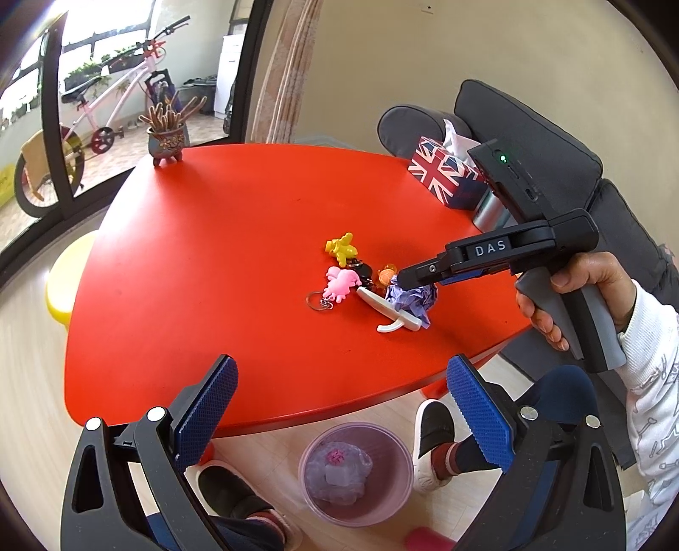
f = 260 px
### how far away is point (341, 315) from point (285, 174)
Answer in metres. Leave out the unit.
0.291

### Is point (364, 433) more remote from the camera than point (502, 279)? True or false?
true

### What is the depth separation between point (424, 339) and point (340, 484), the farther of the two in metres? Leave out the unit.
0.209

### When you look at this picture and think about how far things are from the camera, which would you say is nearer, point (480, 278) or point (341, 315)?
point (341, 315)

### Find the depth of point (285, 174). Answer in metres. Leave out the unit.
0.416

